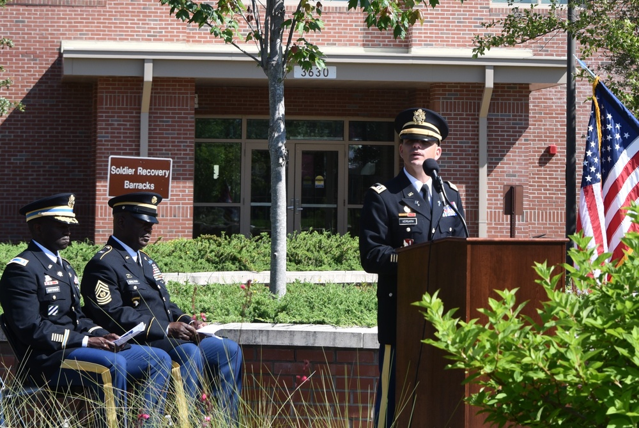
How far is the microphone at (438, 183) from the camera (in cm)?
642.0
